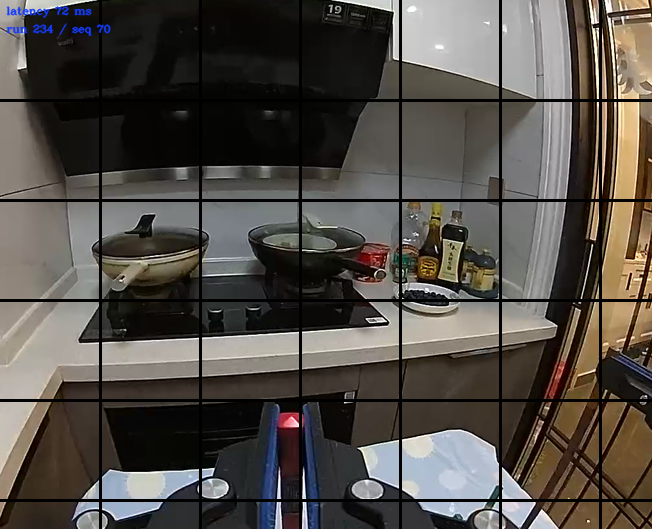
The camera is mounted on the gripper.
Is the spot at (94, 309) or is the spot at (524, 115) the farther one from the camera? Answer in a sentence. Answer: The spot at (524, 115) sits farther back.
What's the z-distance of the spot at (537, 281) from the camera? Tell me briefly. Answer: Looks like 111.0 centimetres.
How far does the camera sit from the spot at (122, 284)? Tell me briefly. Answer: Estimated at 83.2 centimetres.
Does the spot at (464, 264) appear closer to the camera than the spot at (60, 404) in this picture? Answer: No.
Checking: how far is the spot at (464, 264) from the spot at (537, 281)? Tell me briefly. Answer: Close to 26.6 centimetres.
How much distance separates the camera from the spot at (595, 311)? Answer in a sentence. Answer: The spot at (595, 311) sits about 98.2 centimetres away.
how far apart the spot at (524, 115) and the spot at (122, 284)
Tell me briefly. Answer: Best guess: 128.3 centimetres.
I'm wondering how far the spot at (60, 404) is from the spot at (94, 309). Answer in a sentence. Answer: That's roughly 33.3 centimetres.
